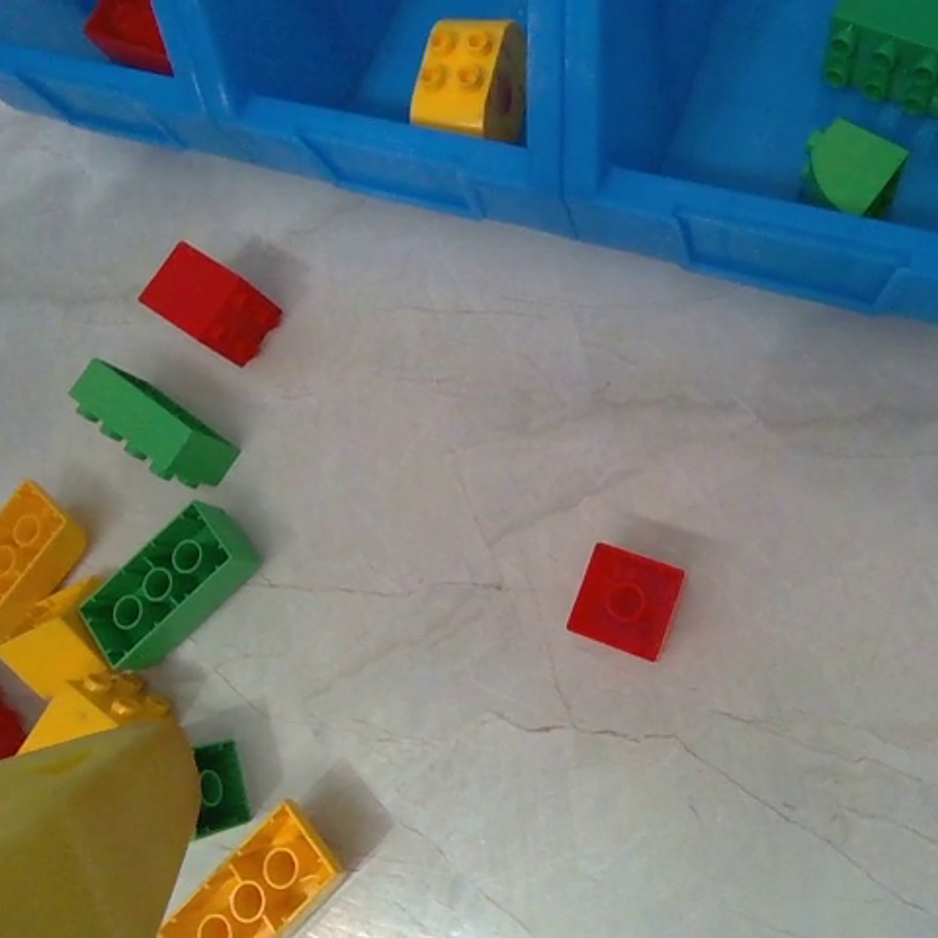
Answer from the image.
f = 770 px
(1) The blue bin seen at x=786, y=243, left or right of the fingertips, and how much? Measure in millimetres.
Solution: It comes to 69mm right.
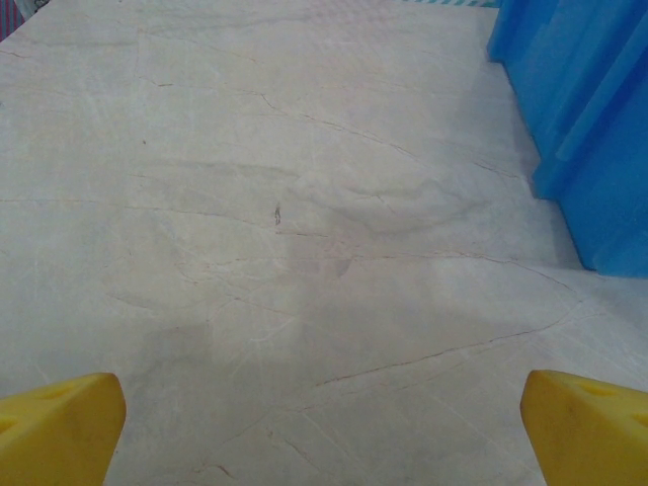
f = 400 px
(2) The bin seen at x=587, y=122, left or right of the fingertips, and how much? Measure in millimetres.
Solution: It comes to 108mm right.
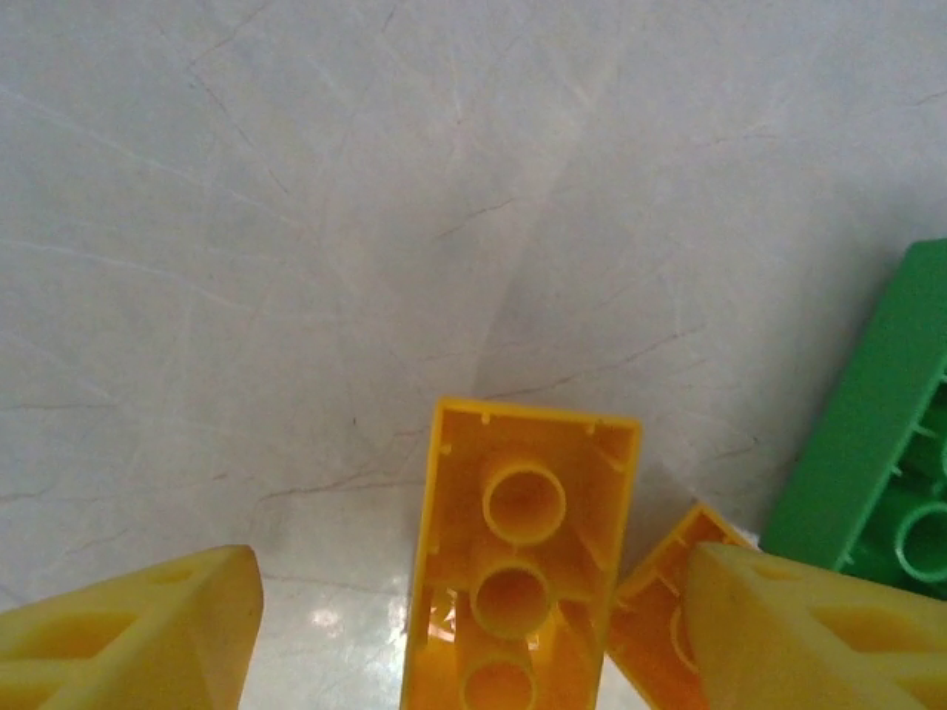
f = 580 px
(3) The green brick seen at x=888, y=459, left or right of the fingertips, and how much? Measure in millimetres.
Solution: It comes to 66mm right.
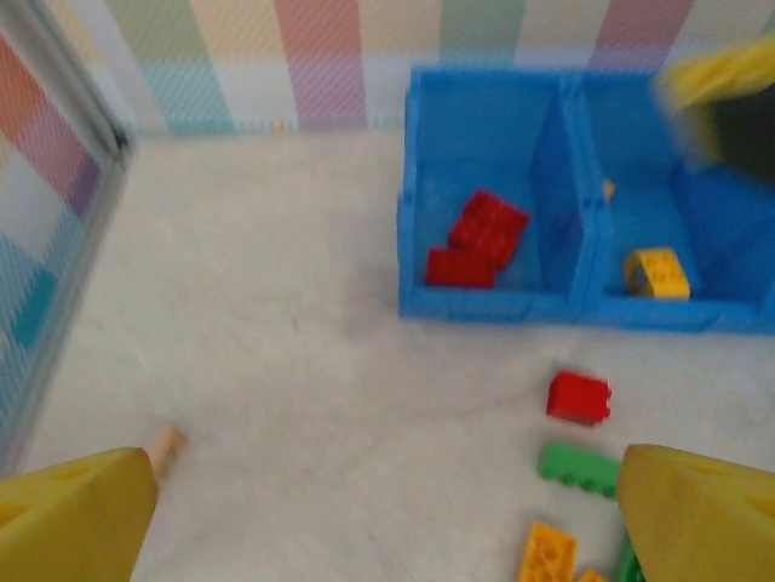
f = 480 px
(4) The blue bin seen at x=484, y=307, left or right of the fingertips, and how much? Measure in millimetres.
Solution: It comes to 89mm right.
